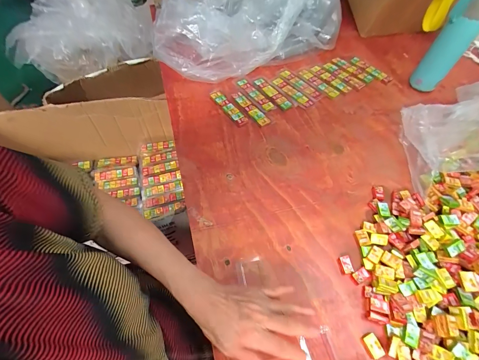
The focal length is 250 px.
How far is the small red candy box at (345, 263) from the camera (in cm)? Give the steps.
Edge pixels: (342, 255), (349, 274)
True size: about 3.1 cm
Apparent size = sqrt((349 - 342)^2 + (274 - 255)^2) = 20 px
Depth = focal length * true size / apparent size = 250 * 3.1 / 20 = 38.8 cm
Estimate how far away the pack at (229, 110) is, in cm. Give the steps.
Edge pixels: (212, 92), (244, 124)
True size: about 10.2 cm
Apparent size = sqrt((244 - 212)^2 + (124 - 92)^2) = 45 px
Depth = focal length * true size / apparent size = 250 * 10.2 / 45 = 56.7 cm
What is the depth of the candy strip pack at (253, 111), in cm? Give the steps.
Edge pixels: (234, 93), (267, 124)
True size: about 10.1 cm
Apparent size = sqrt((267 - 234)^2 + (124 - 93)^2) = 45 px
Depth = focal length * true size / apparent size = 250 * 10.1 / 45 = 56.1 cm
